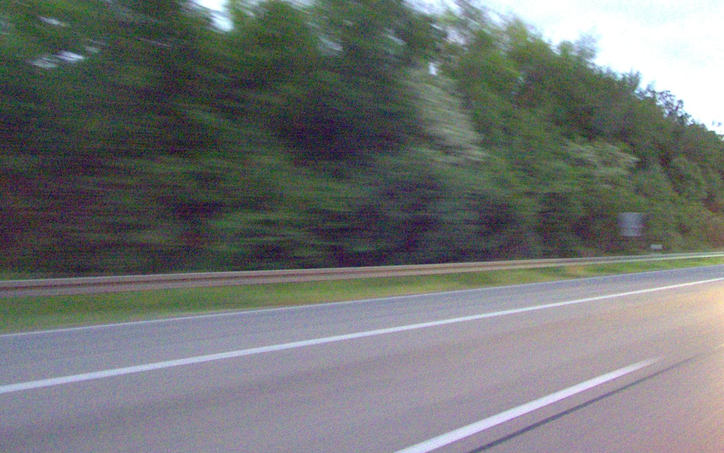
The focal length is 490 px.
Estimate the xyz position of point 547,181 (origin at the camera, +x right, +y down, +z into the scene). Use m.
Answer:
(14.60, -3.40, 37.41)

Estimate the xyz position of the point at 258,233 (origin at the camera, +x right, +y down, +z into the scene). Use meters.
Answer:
(-5.08, 0.36, 24.55)

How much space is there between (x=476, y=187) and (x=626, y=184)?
70.6ft

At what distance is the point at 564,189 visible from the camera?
35.6 metres

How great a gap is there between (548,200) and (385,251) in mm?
15237

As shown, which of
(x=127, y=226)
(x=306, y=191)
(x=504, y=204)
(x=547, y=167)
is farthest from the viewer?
(x=547, y=167)

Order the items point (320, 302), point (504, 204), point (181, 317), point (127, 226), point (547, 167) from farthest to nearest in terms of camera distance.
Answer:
1. point (547, 167)
2. point (504, 204)
3. point (127, 226)
4. point (320, 302)
5. point (181, 317)

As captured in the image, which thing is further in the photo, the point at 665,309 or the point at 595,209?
the point at 595,209

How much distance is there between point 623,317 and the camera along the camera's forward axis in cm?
917

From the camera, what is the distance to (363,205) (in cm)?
2477

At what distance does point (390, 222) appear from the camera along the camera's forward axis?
25.8 meters

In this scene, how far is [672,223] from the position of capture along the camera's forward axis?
50.1 m

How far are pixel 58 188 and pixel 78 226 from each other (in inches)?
148

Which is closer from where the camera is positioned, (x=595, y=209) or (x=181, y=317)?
(x=181, y=317)

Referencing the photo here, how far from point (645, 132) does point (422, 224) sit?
39.8 m

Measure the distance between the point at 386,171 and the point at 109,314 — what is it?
779 inches

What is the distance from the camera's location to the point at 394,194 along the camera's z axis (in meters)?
25.0

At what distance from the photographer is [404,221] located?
25.7m

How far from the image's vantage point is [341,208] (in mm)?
23817

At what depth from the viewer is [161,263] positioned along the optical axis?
2570 centimetres

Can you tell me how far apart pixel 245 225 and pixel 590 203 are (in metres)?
30.7

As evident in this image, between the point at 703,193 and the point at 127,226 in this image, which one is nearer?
the point at 127,226

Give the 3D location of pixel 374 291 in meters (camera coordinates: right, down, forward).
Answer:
(0.35, 1.74, 13.54)
